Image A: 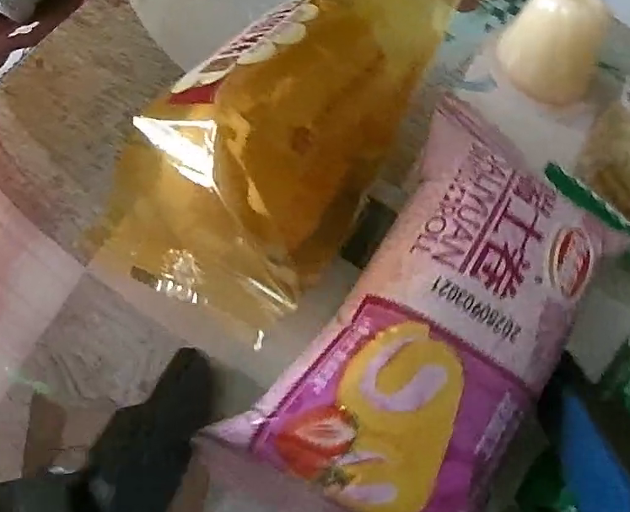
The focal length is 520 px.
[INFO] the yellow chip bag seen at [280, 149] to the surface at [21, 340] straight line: 86 mm.
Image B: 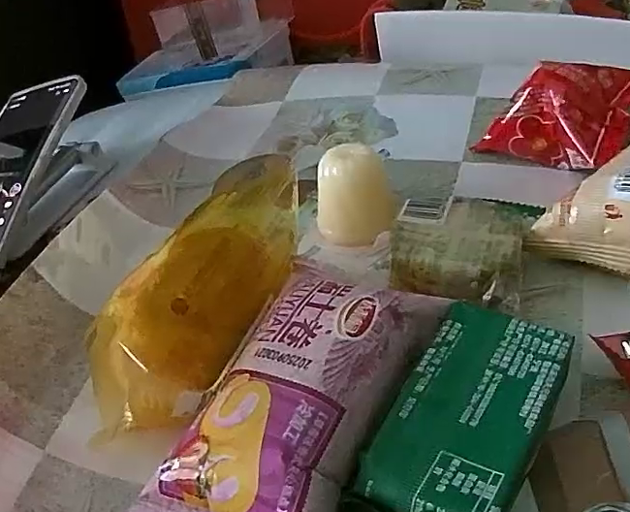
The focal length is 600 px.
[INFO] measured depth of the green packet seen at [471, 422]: 150 mm.
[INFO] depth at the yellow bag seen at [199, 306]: 191 mm.
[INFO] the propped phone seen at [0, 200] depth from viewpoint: 320 mm.
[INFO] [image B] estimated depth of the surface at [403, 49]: 434 mm.
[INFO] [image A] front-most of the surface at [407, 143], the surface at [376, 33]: The surface at [376, 33].
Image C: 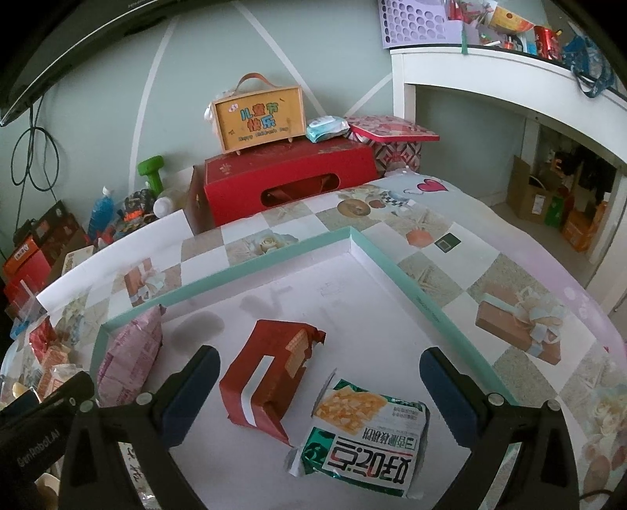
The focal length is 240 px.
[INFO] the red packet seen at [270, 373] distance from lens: 127 mm.
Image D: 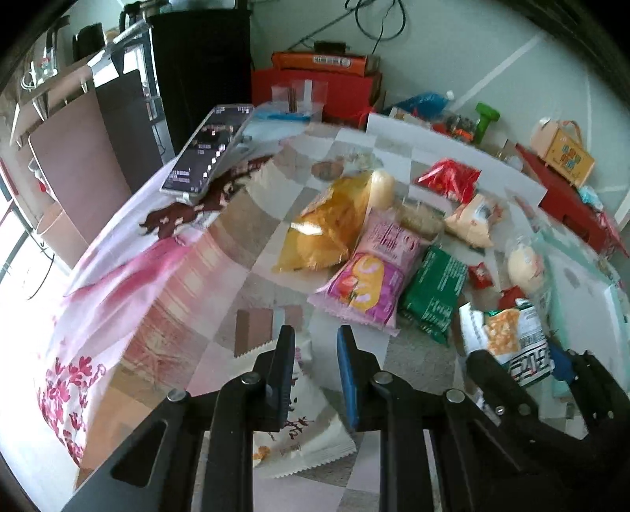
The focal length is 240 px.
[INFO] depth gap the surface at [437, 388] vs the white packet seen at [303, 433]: 25 mm.
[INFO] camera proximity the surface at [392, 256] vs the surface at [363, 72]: The surface at [392, 256].
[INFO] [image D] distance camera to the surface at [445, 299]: 167 mm.
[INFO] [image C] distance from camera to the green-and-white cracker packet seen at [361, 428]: 105 mm.
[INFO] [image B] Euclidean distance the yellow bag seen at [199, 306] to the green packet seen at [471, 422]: 93 mm.
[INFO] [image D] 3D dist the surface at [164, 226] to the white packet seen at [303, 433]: 242 mm.
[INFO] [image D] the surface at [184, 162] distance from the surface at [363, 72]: 428 mm.
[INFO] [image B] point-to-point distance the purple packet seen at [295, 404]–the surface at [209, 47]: 435 mm.
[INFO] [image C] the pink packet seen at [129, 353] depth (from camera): 135 mm.
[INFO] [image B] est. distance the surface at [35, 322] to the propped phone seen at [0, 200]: 126 mm.
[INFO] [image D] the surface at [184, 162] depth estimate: 262 mm.
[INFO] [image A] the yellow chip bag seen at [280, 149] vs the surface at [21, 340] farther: The surface at [21, 340].
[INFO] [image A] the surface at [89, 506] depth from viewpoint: 71 mm.
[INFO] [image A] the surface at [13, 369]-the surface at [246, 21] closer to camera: The surface at [13, 369].
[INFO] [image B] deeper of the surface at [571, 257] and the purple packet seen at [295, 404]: The surface at [571, 257].
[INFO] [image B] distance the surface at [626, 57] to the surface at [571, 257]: 237 mm.
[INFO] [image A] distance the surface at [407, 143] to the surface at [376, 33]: 46 mm.
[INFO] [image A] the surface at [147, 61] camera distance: 145 mm.
